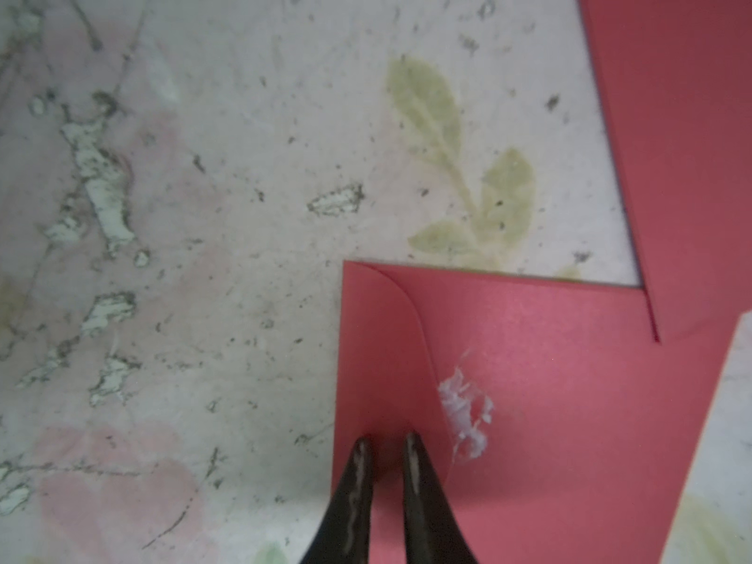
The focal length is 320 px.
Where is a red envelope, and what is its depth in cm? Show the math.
Position in the image: (580, 421)
Endpoints: (337, 403), (698, 438)
Size in the image = sqrt((698 - 337)^2 + (438 - 403)^2) = 363 px
True size: about 10.6 cm
Depth = focal length * true size / size in the image = 320 * 10.6 / 363 = 9.3 cm
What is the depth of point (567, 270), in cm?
8.3
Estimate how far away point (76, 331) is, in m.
0.09
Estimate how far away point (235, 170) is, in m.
0.08
